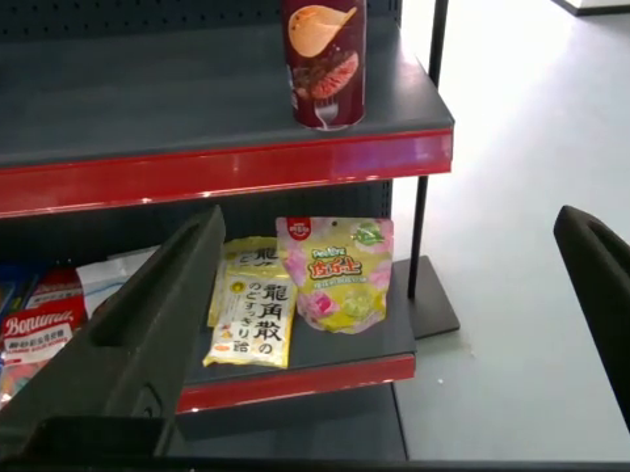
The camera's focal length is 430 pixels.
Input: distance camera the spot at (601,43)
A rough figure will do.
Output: ~266 cm
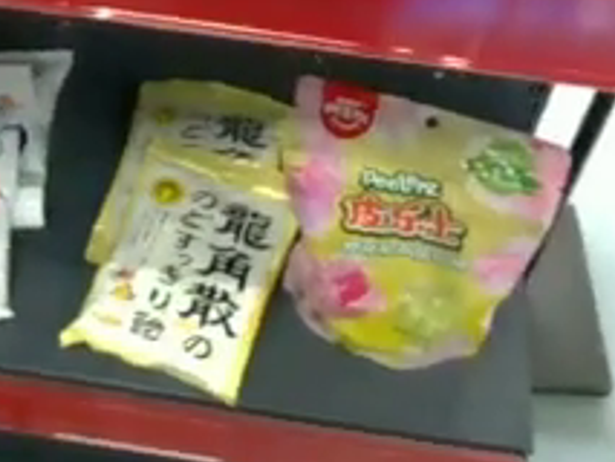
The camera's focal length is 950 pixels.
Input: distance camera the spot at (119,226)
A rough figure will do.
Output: ~74 cm
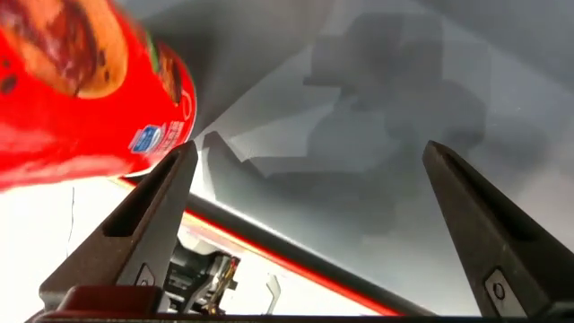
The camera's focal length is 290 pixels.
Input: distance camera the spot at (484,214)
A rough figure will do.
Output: ~9 cm
